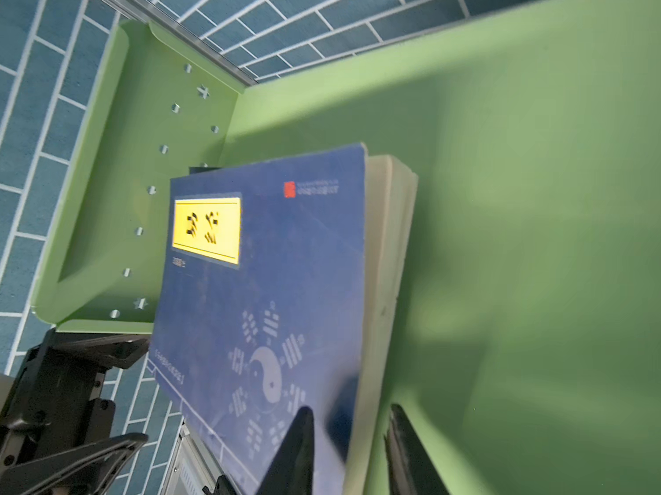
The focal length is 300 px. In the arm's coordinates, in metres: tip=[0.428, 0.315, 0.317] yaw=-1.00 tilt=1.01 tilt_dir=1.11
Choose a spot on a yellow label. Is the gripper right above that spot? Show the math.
Yellow label: at (207, 221)
Spot straight below the gripper: (341, 421)
Error right in the image ≈ -0.086 m
Error up in the image ≈ 0.086 m
Image right, in the arm's axes = (cos(yaw), sin(yaw)) = (cos(-1.00), sin(-1.00)) = (0.540, -0.841)
Image up, in the arm's axes = (-sin(yaw), cos(yaw)) = (0.841, 0.540)
Move = error right × image right + error up × image up = -0.086 × (0.540, -0.841) + 0.086 × (0.841, 0.540) = (0.026, 0.119) m
New position = tip + move = (0.428, 0.315) + (0.026, 0.119) = (0.454, 0.434) m
Distance to move = √(0.026² + 0.119²) = 0.122 m
Lined up (within 0.02 m)? 0.122 ≥ 0.02, so no
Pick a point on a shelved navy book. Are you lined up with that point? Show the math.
Shelved navy book: at (256, 342)
Spot straight below the gripper: (341, 421)
Error right in the image ≈ -0.042 m
Error up in the image ≈ 0.023 m
Image right, in the arm's axes = (cos(yaw), sin(yaw)) = (cos(-1.00), sin(-1.00)) = (0.540, -0.841)
Image up, in the arm's axes = (-sin(yaw), cos(yaw)) = (0.841, 0.540)
Move = error right × image right + error up × image up = -0.042 × (0.540, -0.841) + 0.023 × (0.841, 0.540) = (-0.003, 0.048) m
New position = tip + move = (0.428, 0.315) + (-0.003, 0.048) = (0.425, 0.363) m
Distance to move = √((-0.003)² + 0.048²) = 0.048 m
Lined up (within 0.02 m)? 0.048 ≥ 0.02, so no
